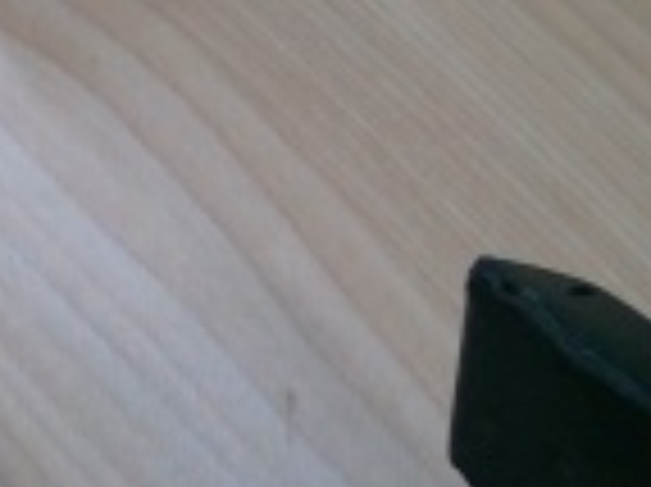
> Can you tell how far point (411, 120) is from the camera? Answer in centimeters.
21 centimeters
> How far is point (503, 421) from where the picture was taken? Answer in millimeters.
97 millimeters
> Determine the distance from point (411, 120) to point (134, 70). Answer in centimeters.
6 centimeters
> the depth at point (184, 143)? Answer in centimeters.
19 centimeters
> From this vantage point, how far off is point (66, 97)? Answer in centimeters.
18 centimeters
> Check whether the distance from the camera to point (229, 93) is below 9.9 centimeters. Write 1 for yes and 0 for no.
0
